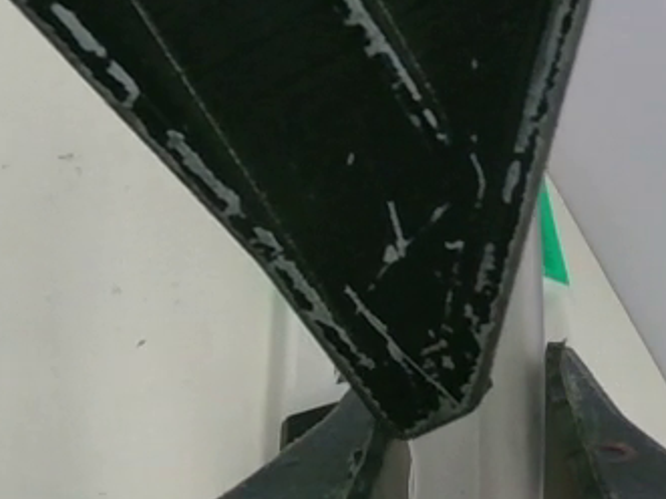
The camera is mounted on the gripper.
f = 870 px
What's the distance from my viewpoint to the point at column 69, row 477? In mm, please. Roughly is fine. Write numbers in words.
four hundred twenty-four millimetres

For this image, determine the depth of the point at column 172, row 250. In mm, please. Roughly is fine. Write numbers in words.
five hundred forty-four millimetres

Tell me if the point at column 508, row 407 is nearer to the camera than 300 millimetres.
yes

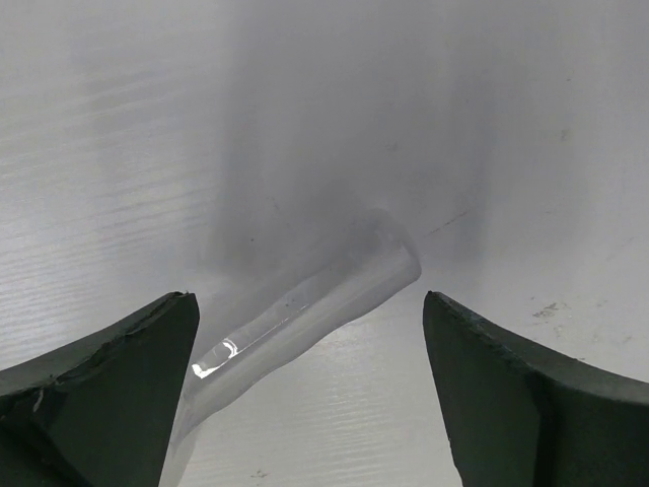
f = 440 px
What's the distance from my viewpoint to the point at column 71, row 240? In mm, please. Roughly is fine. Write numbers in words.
one hundred sixty-two millimetres

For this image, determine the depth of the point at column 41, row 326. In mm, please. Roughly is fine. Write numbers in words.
one hundred seventy-three millimetres

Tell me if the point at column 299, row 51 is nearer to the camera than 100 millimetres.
no

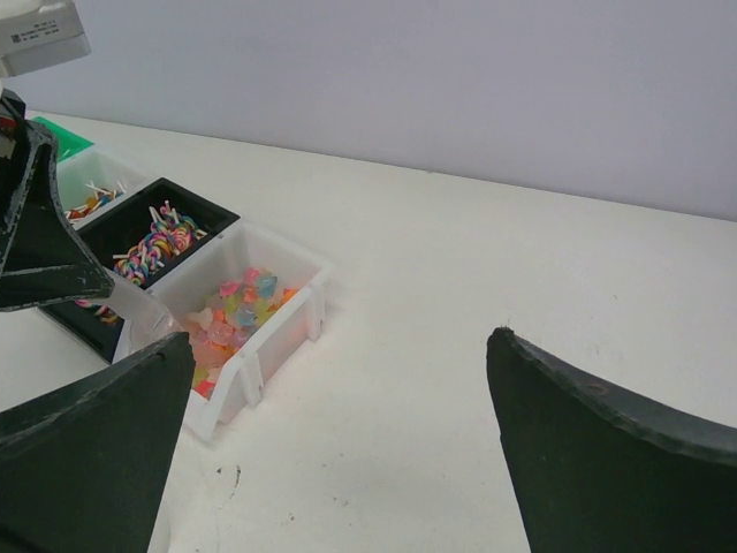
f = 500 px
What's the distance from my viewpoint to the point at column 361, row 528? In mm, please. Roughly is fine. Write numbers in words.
three hundred seventy-four millimetres

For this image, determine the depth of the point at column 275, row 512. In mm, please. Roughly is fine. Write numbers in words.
three hundred eighty millimetres

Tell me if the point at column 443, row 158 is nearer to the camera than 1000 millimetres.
yes

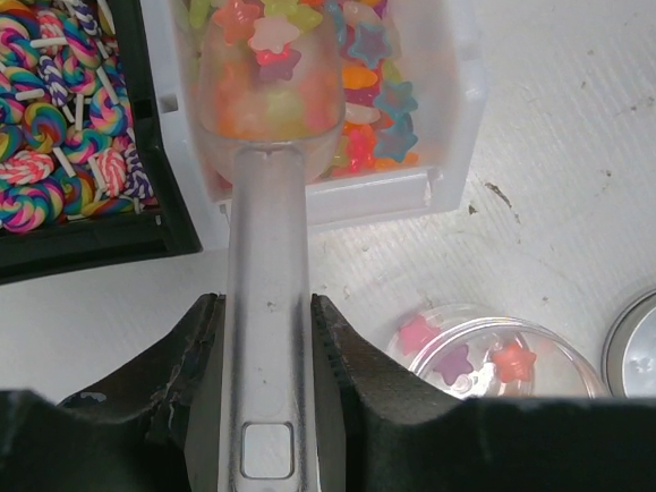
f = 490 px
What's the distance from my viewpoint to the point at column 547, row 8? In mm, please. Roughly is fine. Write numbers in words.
two hundred sixty-six millimetres

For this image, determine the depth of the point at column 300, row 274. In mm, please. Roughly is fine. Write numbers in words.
one hundred forty-three millimetres

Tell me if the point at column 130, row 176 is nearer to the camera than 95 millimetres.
no

